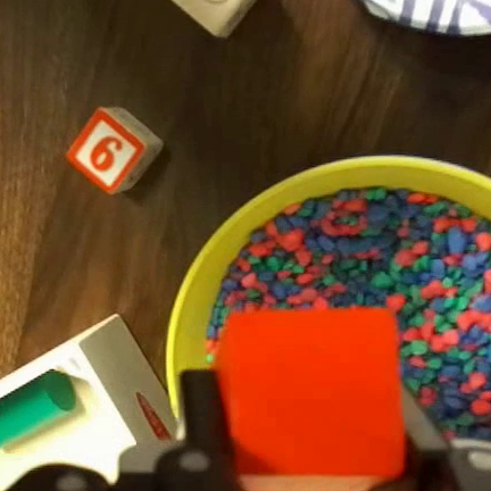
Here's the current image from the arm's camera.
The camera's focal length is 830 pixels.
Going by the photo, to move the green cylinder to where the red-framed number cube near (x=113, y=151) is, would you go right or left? right
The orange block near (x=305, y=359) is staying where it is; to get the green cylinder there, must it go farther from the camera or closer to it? closer
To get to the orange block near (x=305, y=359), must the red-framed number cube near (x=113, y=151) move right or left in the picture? right
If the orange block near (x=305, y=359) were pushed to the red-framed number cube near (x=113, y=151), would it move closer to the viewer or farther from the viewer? farther
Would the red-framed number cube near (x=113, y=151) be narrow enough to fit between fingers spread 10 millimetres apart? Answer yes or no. no
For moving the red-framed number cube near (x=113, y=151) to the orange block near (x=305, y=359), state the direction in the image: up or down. down
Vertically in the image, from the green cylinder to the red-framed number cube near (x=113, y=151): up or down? up
